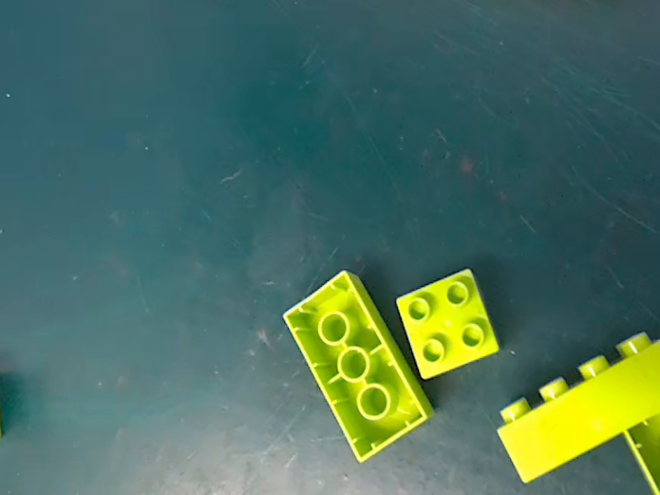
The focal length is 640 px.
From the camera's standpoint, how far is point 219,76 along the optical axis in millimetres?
323

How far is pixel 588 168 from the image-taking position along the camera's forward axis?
262 millimetres

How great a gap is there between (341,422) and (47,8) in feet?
0.877

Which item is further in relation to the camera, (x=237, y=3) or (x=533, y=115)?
(x=237, y=3)

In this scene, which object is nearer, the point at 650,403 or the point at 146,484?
the point at 650,403

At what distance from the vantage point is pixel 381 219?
0.285 m

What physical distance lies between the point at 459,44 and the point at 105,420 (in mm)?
232

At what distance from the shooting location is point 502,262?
0.265m

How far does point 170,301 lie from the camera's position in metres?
0.308

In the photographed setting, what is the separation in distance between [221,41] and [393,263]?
13.7 cm

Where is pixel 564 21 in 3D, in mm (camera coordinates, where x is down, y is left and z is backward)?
(-88, -100, -276)

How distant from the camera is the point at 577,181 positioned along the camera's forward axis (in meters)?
0.262

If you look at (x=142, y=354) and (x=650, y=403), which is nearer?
(x=650, y=403)

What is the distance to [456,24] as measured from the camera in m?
0.291

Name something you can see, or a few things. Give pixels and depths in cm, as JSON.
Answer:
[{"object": "lime bricks", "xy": [358, 364], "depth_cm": 26.3}]

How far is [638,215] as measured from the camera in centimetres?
25.3

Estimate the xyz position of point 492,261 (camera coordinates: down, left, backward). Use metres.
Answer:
(0.006, -0.069, -0.267)

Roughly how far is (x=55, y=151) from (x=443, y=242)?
8.25 inches
